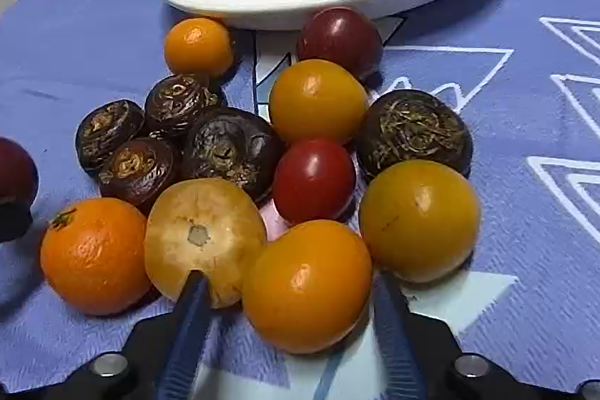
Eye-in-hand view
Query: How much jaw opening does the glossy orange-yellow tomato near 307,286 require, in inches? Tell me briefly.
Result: Close to 1.4 inches.
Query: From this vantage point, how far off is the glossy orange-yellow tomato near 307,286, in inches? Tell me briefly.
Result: Estimated at 4.5 inches.
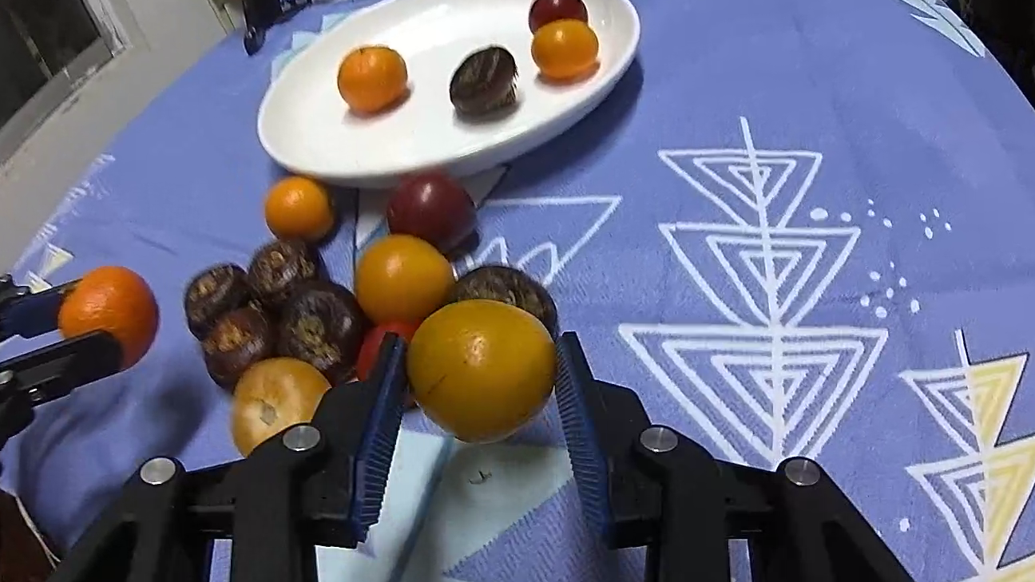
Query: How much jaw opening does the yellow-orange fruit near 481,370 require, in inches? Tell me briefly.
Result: Close to 1.5 inches.
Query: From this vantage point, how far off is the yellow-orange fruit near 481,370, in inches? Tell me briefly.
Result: Estimated at 4.3 inches.
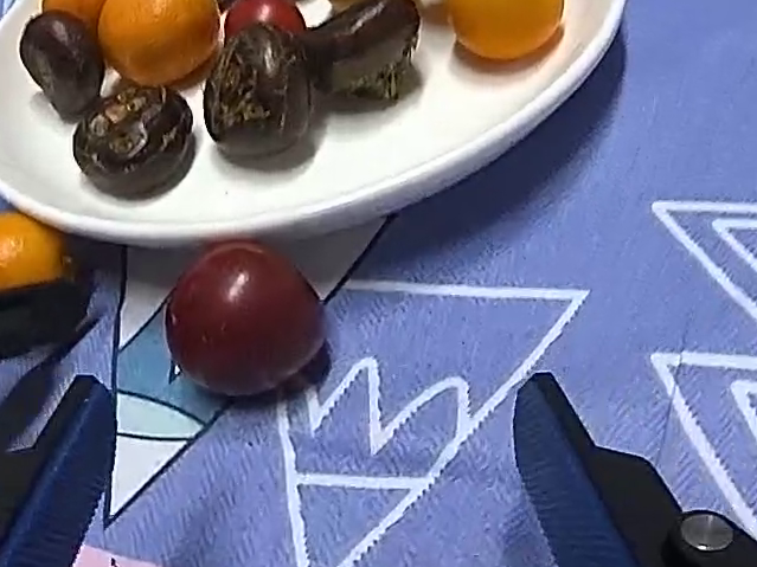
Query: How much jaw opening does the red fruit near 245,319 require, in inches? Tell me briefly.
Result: Close to 1.5 inches.
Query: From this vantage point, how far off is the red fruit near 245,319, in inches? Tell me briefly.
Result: Estimated at 6.4 inches.
